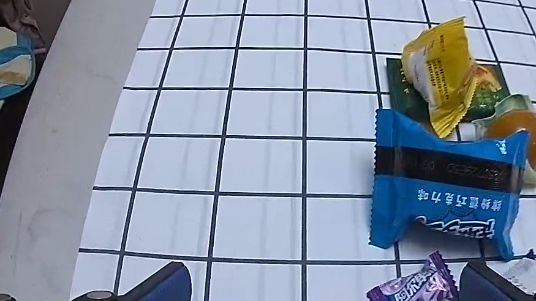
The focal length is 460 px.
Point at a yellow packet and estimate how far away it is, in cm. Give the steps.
Position in the image: (438, 63)
Endpoints: (429, 29), (454, 126)
Span in the image = sqrt((454 - 429)^2 + (126 - 29)^2) = 100 px
Actual span ≈ 5.9 cm
Depth = focal length * actual span / span in the image = 460 * 5.9 / 100 = 27.1 cm
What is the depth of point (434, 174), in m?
0.21
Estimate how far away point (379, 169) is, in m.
0.23
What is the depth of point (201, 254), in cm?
22.1
